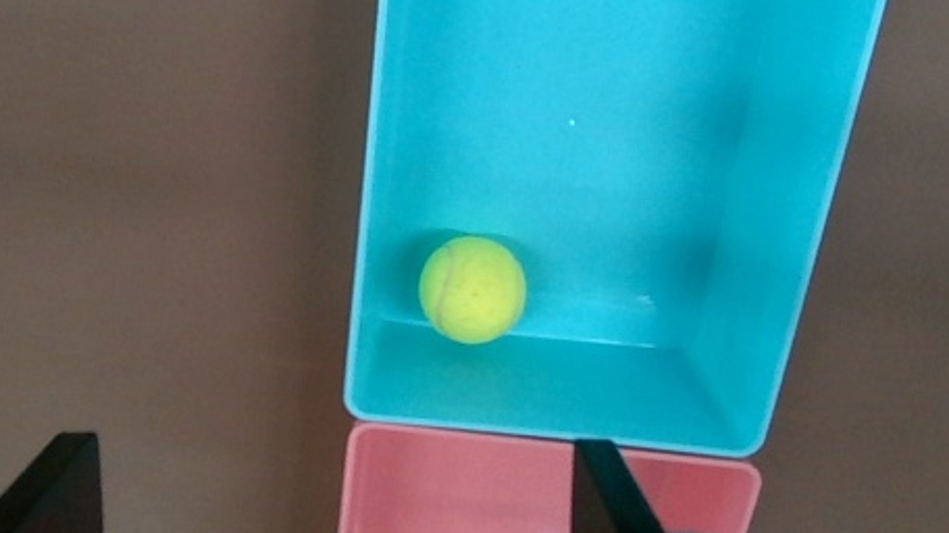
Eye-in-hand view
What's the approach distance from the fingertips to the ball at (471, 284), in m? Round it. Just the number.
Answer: 0.31
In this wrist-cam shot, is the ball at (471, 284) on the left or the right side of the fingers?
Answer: right
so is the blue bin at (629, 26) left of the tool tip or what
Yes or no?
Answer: No
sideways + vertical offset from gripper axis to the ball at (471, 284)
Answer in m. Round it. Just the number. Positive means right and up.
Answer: 0.06, -0.05
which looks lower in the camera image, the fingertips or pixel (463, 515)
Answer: Pixel (463, 515)
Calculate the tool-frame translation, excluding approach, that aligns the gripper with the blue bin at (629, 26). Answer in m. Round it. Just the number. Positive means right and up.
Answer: 0.15, 0.10
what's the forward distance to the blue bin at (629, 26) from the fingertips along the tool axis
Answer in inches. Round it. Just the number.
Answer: 13
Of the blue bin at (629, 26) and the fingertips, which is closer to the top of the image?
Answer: The blue bin at (629, 26)
